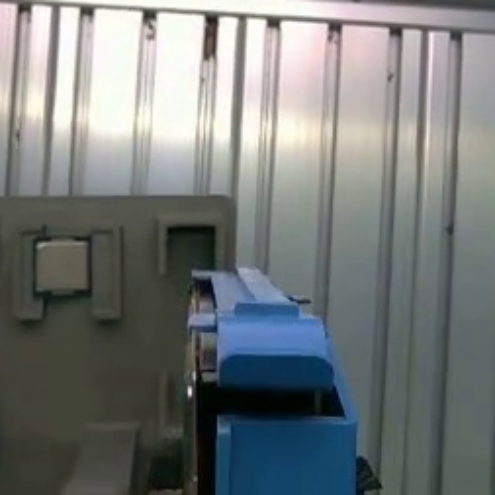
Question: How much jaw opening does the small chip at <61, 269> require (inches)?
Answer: Something like 1.2 in.

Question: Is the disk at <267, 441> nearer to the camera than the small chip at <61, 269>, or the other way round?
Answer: Going with the disk.

